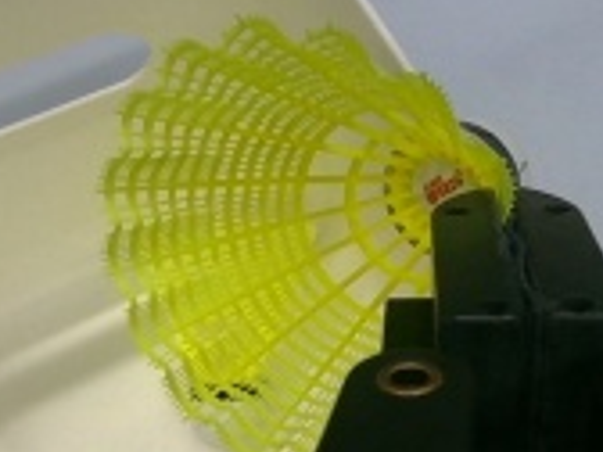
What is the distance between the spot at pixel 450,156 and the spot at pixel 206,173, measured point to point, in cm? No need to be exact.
About 5 cm.
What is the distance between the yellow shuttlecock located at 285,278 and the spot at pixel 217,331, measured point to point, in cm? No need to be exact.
About 2 cm.
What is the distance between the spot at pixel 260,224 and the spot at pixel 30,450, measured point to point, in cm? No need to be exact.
About 18 cm.
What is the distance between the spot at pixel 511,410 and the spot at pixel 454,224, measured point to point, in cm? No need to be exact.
About 4 cm.
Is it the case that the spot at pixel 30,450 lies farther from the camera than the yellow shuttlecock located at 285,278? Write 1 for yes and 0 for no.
1
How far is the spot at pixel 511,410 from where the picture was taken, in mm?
84 mm, roughly.
